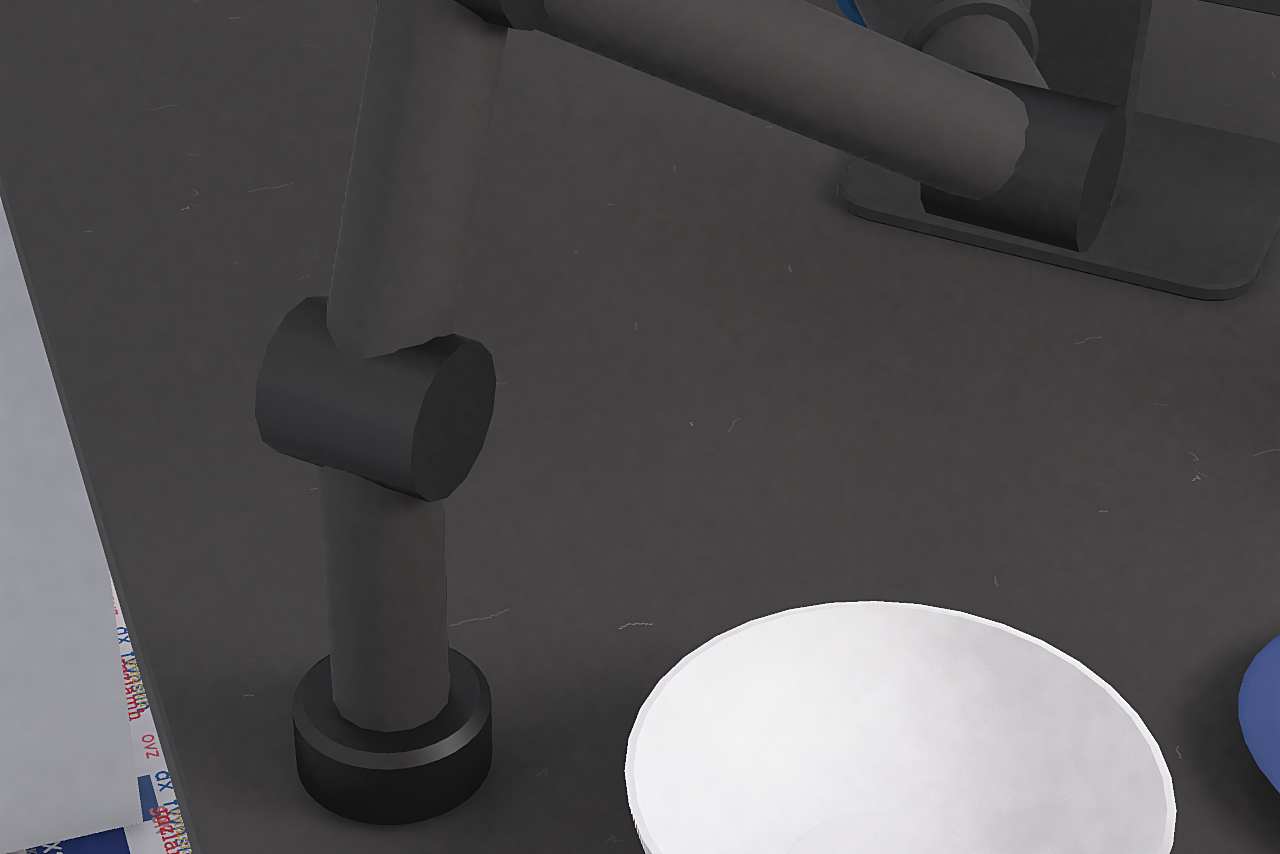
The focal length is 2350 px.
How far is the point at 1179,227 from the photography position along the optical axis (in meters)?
1.20

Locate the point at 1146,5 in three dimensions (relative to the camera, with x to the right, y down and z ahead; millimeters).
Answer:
(250, -208, 1160)

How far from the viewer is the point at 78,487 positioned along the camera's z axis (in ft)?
6.27

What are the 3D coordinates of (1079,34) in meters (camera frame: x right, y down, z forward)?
(0.219, -0.195, 1.171)

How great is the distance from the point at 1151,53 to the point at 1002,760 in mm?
654

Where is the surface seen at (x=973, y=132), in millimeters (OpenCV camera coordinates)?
(117, -103, 826)

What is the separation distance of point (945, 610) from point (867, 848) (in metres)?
0.09

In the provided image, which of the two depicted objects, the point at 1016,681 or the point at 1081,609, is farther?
the point at 1081,609

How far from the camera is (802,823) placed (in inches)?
33.37

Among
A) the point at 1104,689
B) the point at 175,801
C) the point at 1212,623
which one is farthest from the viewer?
the point at 175,801

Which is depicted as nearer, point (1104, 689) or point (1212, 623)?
point (1104, 689)

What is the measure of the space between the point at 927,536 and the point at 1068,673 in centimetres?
16.1

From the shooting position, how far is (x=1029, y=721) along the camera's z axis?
85.6 centimetres

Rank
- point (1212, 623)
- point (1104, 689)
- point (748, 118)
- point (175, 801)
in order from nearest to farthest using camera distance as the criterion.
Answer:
point (1104, 689)
point (1212, 623)
point (748, 118)
point (175, 801)

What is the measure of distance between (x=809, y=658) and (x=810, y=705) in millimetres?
17

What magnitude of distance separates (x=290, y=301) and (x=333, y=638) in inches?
13.61

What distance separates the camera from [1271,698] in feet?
2.93

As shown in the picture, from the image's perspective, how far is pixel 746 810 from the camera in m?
0.84

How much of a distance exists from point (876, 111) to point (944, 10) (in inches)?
4.46

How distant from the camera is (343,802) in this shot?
84.1 centimetres

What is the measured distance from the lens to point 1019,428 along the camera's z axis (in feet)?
3.49

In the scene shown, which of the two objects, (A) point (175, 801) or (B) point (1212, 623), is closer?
(B) point (1212, 623)

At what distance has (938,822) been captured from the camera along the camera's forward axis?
850 mm
